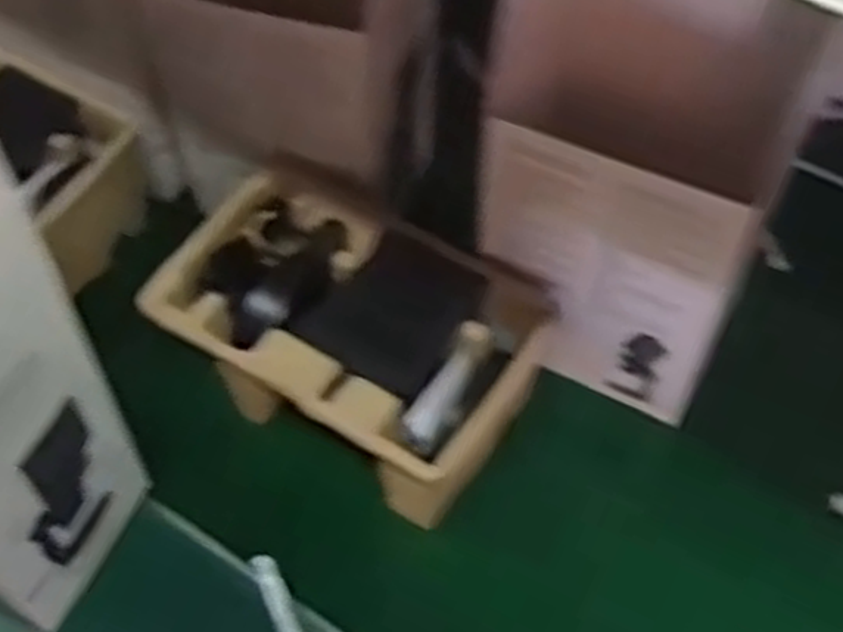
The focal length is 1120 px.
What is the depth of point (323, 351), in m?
0.671
